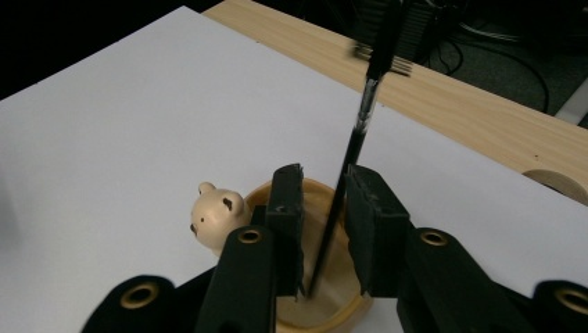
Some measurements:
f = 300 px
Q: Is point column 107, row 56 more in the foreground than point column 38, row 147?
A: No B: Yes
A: A: No
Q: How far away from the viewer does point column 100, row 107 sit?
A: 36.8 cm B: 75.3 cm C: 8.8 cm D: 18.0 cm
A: A: 36.8 cm
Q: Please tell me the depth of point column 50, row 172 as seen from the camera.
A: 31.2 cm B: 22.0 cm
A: A: 31.2 cm
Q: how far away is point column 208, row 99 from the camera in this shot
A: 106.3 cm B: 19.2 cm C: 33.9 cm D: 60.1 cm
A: C: 33.9 cm
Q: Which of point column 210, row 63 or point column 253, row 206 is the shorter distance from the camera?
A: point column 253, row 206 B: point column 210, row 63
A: A: point column 253, row 206
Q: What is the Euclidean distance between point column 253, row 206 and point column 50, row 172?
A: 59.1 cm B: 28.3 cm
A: B: 28.3 cm
